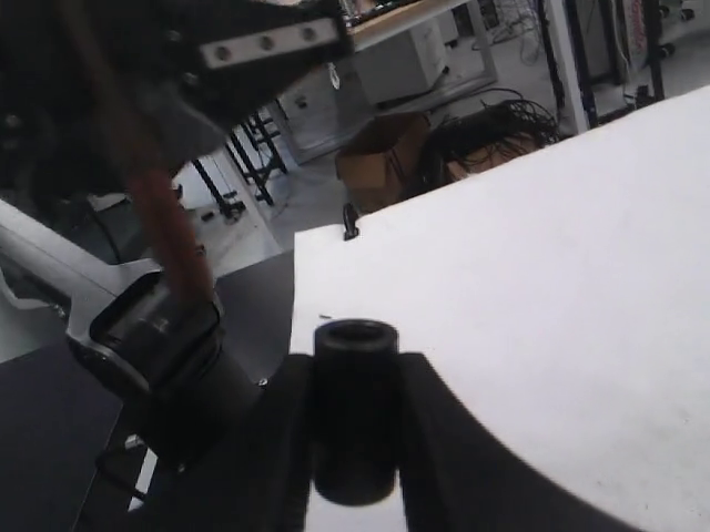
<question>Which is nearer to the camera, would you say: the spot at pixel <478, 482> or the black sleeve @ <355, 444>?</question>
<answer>Going with the spot at pixel <478, 482>.</answer>
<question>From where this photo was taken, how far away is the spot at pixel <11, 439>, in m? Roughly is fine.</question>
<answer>Estimated at 0.64 m.</answer>
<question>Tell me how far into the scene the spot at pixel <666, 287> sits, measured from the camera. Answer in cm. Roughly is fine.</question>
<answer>I'd say 44 cm.</answer>
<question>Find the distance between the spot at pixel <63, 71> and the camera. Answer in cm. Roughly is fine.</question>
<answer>Its depth is about 9 cm.</answer>
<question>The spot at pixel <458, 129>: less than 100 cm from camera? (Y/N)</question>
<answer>N</answer>
